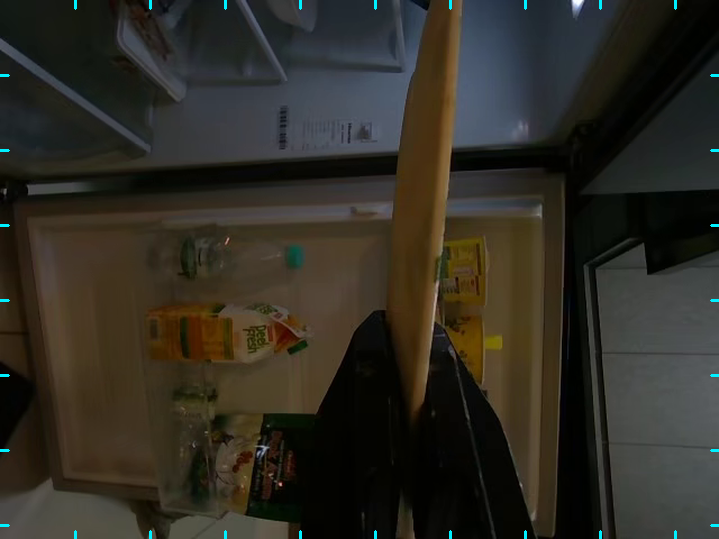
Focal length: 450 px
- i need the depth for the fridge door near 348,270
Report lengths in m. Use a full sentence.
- The fridge door near 348,270 lies at roughly 0.600 metres from the camera.
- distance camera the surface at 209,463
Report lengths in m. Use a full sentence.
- From where the picture was taken, the surface at 209,463 is about 0.630 metres away.
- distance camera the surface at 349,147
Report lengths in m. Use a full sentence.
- Seen from the camera, the surface at 349,147 lies at a depth of 0.628 metres.
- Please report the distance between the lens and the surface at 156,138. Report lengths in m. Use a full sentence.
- The z-distance from the camera to the surface at 156,138 is 0.671 metres.
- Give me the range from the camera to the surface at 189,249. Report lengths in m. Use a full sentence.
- The distance between the lens and the surface at 189,249 is 0.583 metres.
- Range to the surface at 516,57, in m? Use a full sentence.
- The camera depth at the surface at 516,57 is 0.620 metres.
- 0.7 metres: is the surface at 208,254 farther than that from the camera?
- No
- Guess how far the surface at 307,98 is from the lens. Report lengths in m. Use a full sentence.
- The depth of the surface at 307,98 is 0.646 metres.
